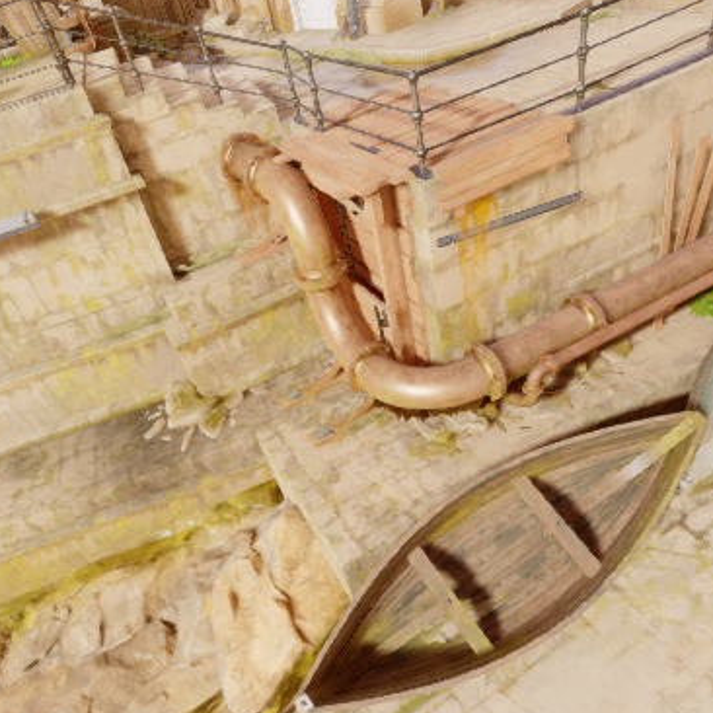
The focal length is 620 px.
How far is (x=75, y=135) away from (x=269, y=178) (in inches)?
102

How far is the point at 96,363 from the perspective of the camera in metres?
9.61

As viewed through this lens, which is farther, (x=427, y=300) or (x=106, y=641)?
(x=106, y=641)

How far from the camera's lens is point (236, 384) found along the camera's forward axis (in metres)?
9.85

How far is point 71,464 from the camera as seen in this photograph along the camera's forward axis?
9.29 m

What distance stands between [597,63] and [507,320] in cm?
347

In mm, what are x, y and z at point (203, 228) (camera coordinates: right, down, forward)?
(-2363, -1888, 9638)

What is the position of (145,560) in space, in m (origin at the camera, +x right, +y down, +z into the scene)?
(-3.19, 3.08, 8.92)

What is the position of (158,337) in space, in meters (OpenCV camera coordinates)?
(-3.15, -0.25, 9.75)

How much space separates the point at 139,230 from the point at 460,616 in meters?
6.79

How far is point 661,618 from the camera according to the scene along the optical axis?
22.2 ft

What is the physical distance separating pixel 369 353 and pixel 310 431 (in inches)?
66.7

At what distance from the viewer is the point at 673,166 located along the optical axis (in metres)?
8.25

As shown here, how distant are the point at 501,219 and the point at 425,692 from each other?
17.2 ft

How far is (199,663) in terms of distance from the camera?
8.37 meters

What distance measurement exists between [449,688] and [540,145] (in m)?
6.11

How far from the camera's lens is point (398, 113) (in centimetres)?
847

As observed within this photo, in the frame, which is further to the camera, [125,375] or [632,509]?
[125,375]

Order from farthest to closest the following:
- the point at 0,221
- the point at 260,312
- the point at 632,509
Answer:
the point at 260,312
the point at 0,221
the point at 632,509

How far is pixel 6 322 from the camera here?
9058 mm

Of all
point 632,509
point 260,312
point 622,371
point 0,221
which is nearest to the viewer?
point 632,509

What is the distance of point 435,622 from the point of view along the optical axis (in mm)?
7392

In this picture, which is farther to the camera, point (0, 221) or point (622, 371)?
point (622, 371)
